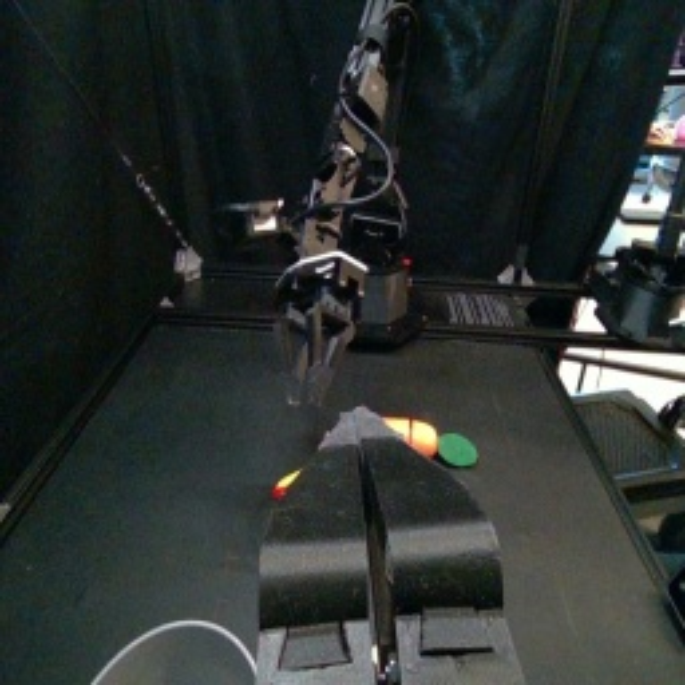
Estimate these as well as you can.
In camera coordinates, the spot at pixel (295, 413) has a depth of 67 cm.
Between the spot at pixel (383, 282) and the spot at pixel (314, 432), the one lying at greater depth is the spot at pixel (383, 282).
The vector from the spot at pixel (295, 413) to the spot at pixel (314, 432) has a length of 5 cm.
